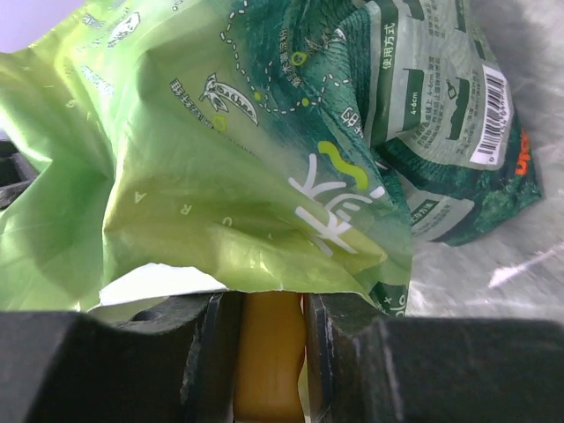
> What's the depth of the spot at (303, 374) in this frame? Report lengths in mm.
109 mm
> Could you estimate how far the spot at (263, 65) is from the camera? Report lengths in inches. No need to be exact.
4 in
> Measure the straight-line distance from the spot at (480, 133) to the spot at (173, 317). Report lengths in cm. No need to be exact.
13 cm
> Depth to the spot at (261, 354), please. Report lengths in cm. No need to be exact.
10 cm
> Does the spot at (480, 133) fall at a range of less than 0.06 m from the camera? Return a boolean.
False
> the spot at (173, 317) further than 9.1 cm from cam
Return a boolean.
False
